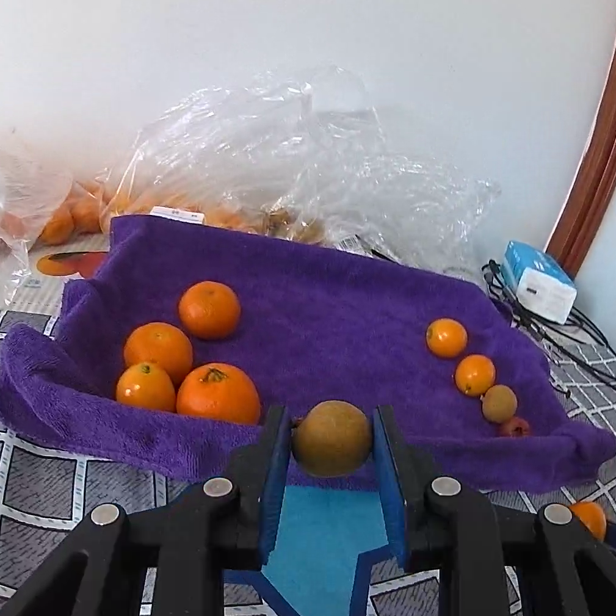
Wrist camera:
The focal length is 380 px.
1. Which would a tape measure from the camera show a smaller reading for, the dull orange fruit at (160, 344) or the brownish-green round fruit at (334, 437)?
The brownish-green round fruit.
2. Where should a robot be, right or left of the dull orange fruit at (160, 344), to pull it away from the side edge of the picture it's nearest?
Right.
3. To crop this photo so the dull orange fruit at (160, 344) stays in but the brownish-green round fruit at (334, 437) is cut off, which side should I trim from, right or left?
Right.
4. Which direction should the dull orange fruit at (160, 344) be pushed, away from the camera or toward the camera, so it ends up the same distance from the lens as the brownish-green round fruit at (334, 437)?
Toward the camera.
